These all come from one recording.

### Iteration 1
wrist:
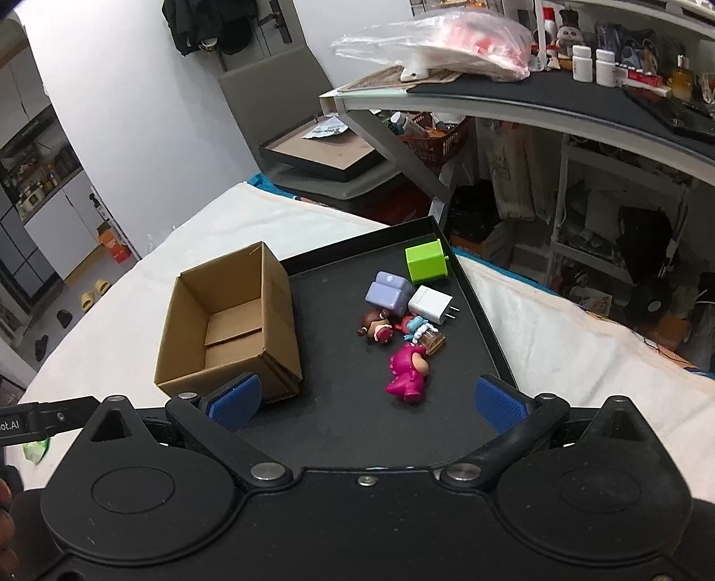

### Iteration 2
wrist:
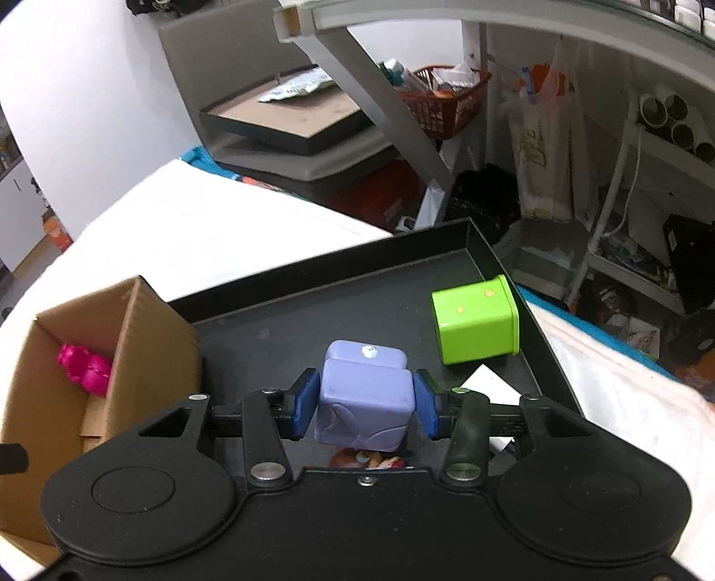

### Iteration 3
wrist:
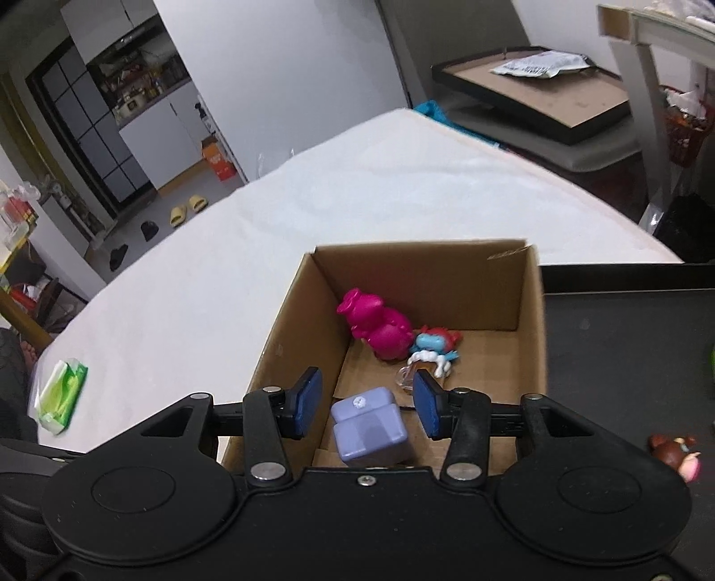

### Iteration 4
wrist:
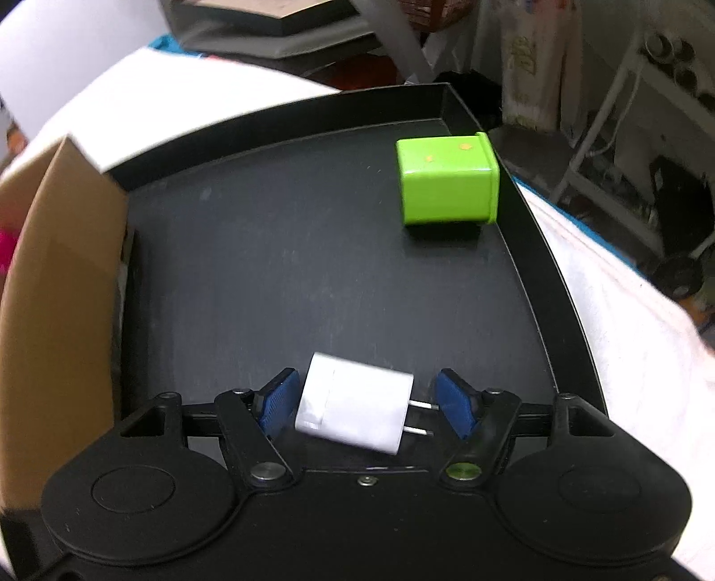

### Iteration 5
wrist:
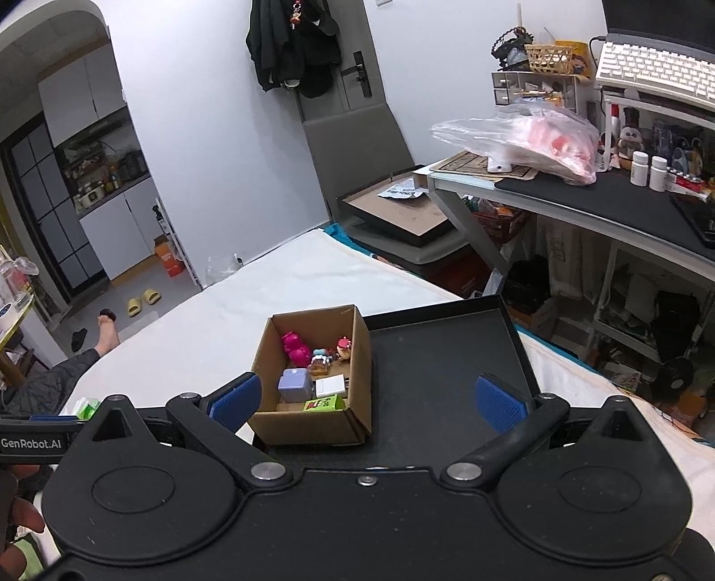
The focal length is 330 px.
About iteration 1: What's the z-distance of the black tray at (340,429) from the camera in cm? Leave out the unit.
33.4

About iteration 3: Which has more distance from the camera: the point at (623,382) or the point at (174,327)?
point at (174,327)

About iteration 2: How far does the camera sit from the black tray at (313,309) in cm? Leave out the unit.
26.1

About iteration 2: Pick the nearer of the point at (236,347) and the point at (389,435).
point at (389,435)

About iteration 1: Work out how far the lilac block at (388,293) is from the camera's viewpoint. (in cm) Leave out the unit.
39.5

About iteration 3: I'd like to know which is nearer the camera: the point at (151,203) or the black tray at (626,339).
black tray at (626,339)

